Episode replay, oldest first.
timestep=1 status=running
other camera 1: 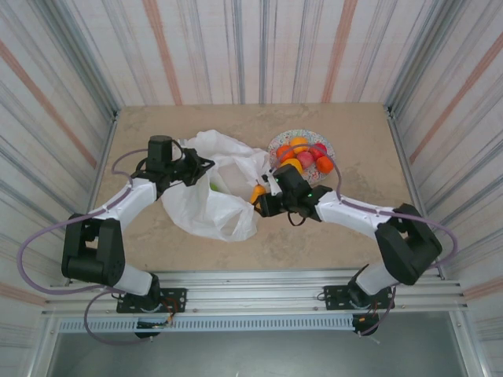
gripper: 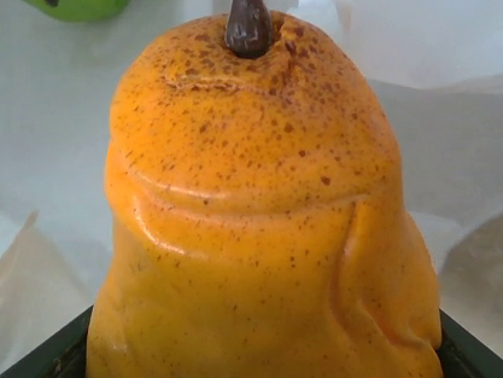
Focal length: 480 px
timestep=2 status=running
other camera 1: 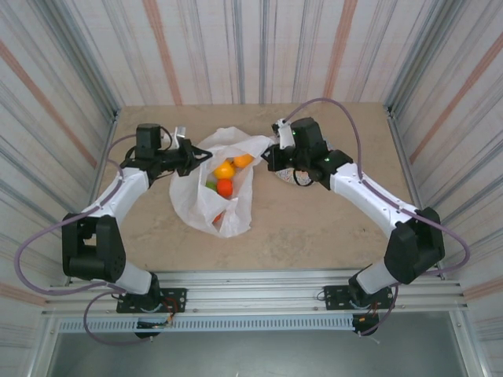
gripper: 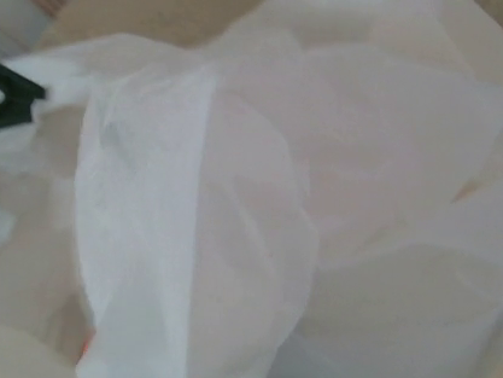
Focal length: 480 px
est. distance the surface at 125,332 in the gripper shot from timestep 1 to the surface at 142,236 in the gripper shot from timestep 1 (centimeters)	1.5
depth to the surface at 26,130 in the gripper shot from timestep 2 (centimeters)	20.6
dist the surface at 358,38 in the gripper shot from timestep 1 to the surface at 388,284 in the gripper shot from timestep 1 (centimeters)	12.3
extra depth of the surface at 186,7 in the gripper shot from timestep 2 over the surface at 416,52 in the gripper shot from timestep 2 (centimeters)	17.7
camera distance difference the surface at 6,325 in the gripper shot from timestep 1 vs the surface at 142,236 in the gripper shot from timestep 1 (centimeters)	16.4
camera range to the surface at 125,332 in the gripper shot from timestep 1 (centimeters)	7.1
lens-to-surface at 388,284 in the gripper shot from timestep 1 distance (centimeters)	7.1
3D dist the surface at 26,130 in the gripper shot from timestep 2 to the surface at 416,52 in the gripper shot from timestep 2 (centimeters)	25.1
